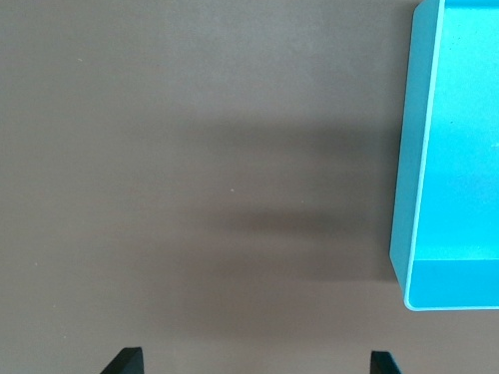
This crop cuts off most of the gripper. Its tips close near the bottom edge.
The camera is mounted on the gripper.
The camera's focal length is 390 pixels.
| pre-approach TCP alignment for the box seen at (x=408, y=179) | 14.3cm right, 7.4cm up |
